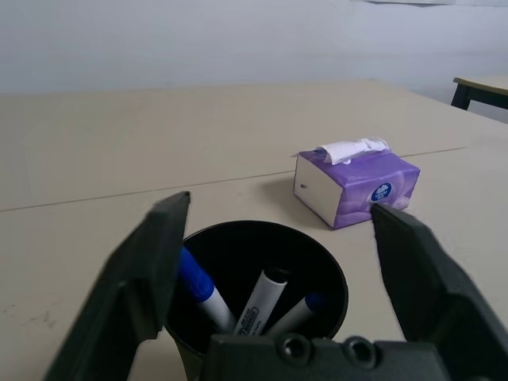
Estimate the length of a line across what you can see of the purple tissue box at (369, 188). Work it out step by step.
True size ≈ 14.9 cm
Endpoints: (293, 190), (413, 188)
Size in pixels = √((413 − 293)² + (190 − 188)²) = 120 px
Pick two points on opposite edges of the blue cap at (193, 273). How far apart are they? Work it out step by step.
True size ≈ 1.1 cm
Endpoints: (183, 283), (201, 268)
Size in pixels = √((201 − 183)² + (283 − 268)²) = 23 px
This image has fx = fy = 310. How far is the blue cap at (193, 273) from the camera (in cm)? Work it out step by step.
Depth = focal length × true size / size in pixels = 310 × 1.1 / 23 = 14.8 cm
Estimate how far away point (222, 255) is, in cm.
17.9
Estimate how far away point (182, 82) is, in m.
1.140
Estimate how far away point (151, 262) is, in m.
0.079
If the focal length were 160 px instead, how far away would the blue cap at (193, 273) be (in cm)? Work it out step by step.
Depth = focal length × true size / size in pixels = 160 × 1.1 / 23 = 7.7 cm
